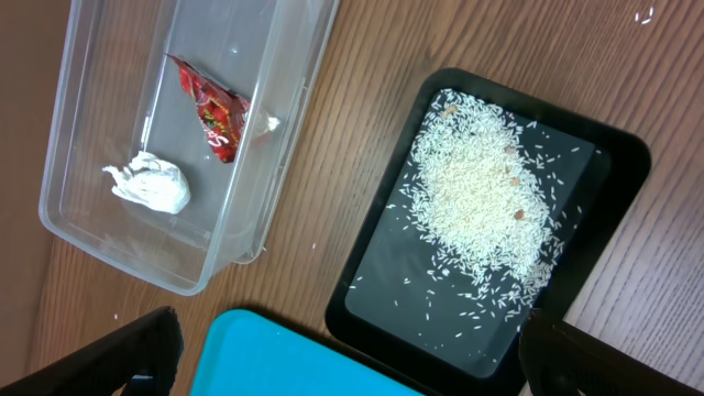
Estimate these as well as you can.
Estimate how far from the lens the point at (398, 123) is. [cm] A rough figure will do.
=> 35 cm
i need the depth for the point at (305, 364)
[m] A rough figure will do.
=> 0.40 m
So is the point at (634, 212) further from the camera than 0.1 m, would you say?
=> yes
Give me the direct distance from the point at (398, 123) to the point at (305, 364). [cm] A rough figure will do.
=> 28 cm
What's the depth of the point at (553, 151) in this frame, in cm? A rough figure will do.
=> 32 cm
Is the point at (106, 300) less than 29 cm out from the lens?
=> no
